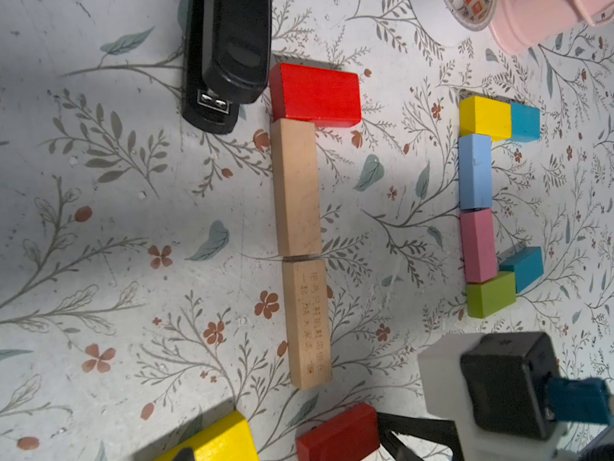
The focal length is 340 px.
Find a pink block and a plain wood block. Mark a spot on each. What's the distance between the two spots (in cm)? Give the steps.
Pink block: pixel (477, 244), depth: about 30.4 cm
Plain wood block: pixel (296, 187), depth: about 20.3 cm
Gap across the image: about 16.4 cm
Depth gap = 30.4 - 20.3 = 10.1 cm
Distance = sqrt(gap across the image^2 + depth gap^2) = sqrt(16.4^2 + 10.1^2) = 19.3 cm
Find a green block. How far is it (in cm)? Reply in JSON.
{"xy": [490, 294], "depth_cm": 31.7}
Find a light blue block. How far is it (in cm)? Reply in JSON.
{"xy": [475, 172], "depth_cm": 29.9}
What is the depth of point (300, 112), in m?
0.201
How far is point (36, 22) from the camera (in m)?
0.147
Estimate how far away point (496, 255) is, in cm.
34.7
